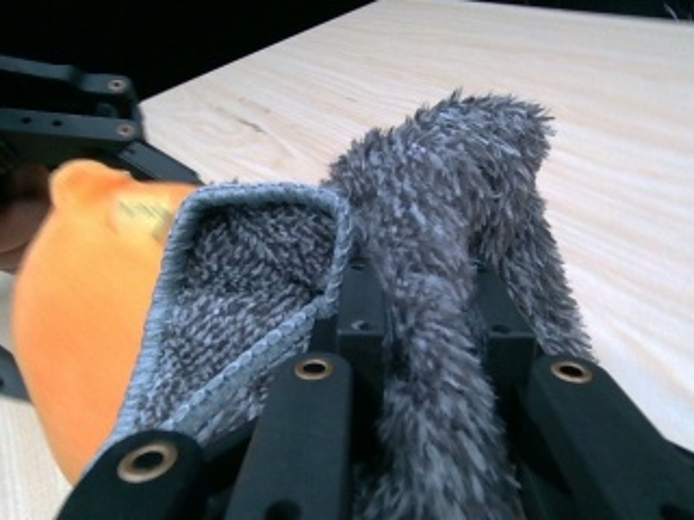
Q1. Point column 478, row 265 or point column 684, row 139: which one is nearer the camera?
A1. point column 478, row 265

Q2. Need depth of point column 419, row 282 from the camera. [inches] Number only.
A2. 3.2

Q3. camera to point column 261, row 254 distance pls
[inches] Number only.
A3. 3.9

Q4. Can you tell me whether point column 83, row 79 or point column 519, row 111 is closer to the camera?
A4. point column 519, row 111

